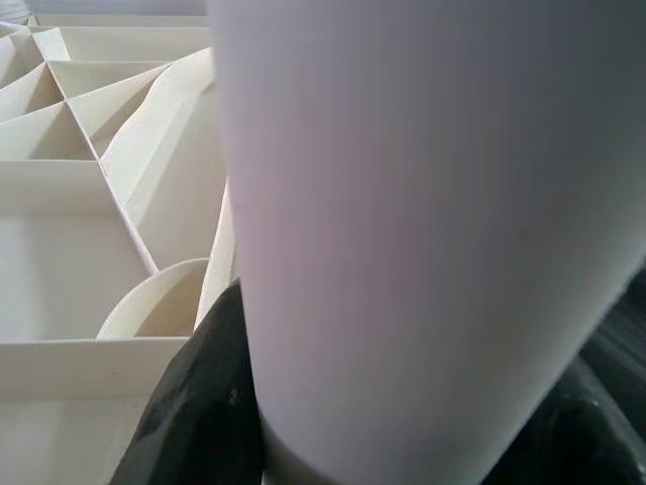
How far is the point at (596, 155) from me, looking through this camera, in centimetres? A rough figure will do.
Looks like 4 centimetres.
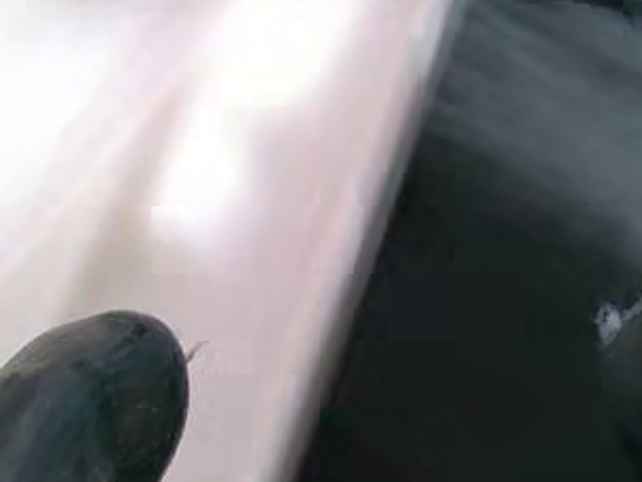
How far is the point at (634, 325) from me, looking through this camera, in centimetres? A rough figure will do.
Looks like 9 centimetres.
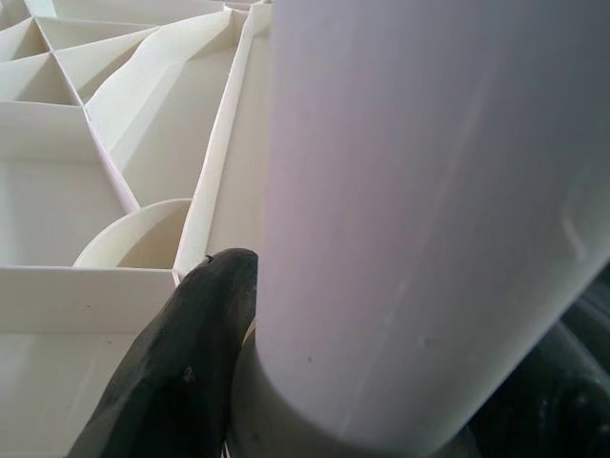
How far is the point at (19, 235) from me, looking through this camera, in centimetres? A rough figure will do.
Looks like 19 centimetres.
